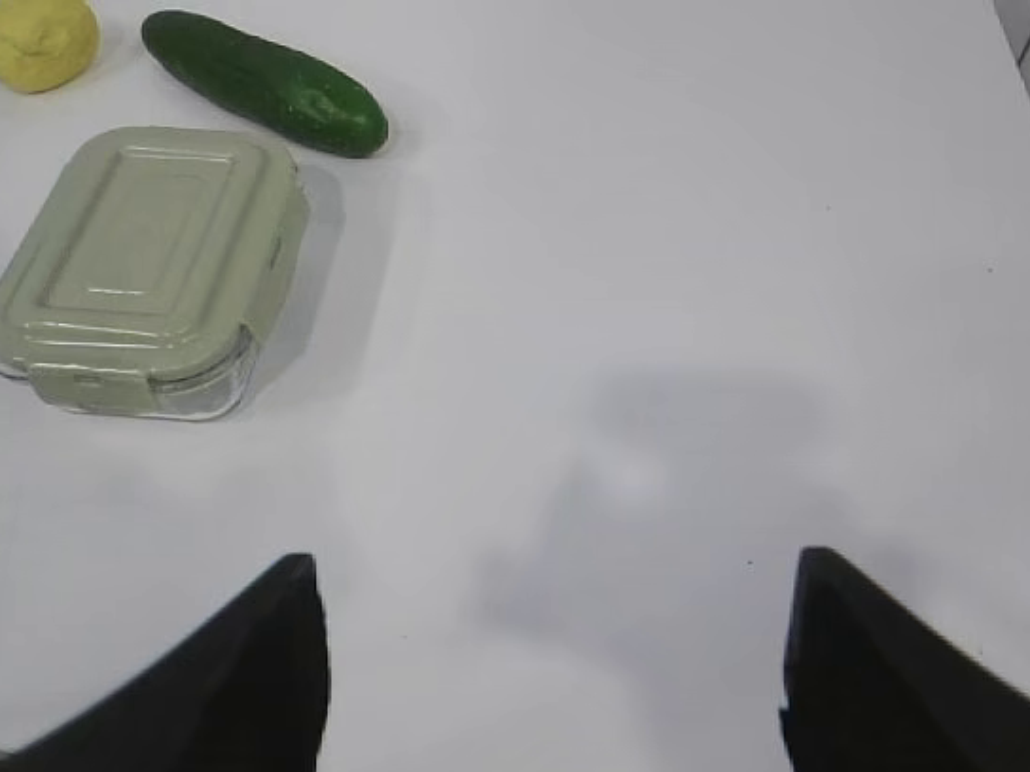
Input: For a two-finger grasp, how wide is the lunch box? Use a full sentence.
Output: The real width of the lunch box is roughly 10.9 cm.
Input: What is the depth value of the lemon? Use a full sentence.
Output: Seen from the camera, the lemon lies at a depth of 51.5 cm.
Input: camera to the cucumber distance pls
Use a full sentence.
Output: The cucumber appears at a camera distance of 49.6 cm.
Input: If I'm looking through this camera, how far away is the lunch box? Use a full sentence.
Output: The camera's distance to the lunch box comes out to 38.0 cm.
